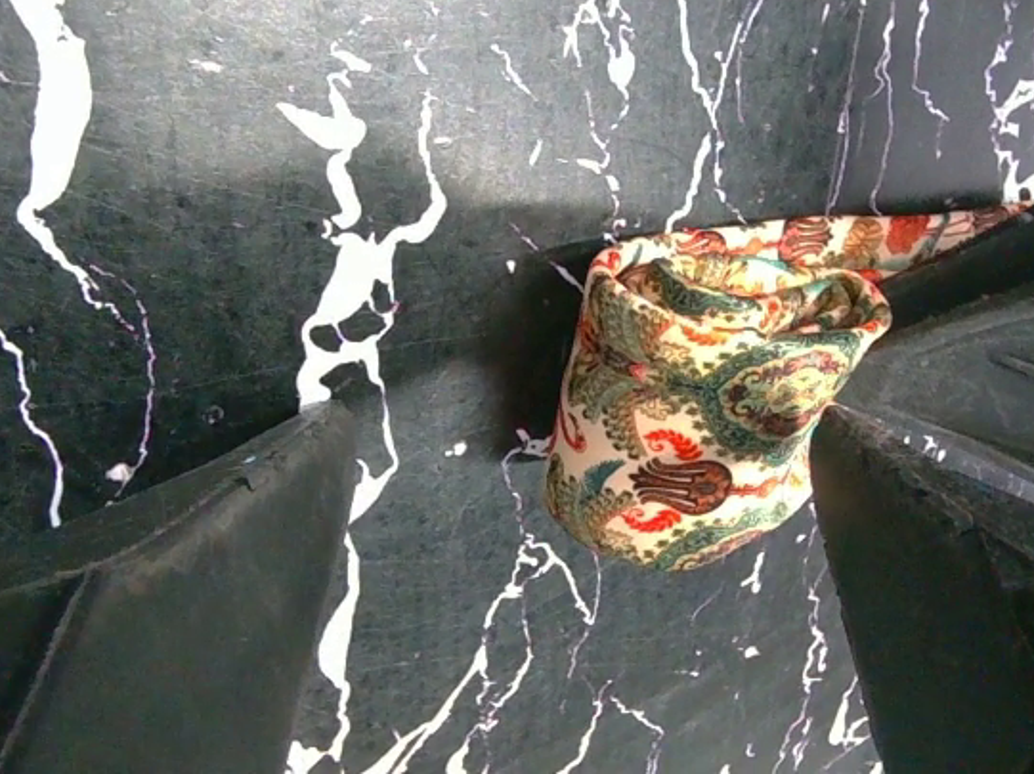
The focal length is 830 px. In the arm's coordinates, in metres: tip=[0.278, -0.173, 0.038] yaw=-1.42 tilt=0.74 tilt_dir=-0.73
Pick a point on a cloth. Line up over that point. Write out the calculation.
Cloth: at (734, 314)
Spot straight below the gripper: (550, 399)
Offset right in the image: about 0.027 m
Offset up in the image: about 0.018 m
Image right, in the arm's axes = (cos(yaw), sin(yaw)) = (cos(-1.42), sin(-1.42)) = (0.150, -0.989)
Image up, in the arm's axes = (-sin(yaw), cos(yaw)) = (0.989, 0.150)
Move = offset right * image right + offset up * image up = 0.027 * (0.150, -0.989) + 0.018 * (0.989, 0.150) = (0.022, -0.024) m
New position = tip + move = (0.278, -0.173) + (0.022, -0.024) = (0.300, -0.197) m
Distance to move = sqrt(0.022^2 + (-0.024)^2) = 0.033 m
Lined up before moving (within 0.02 m)? 0.033 >= 0.02, so no
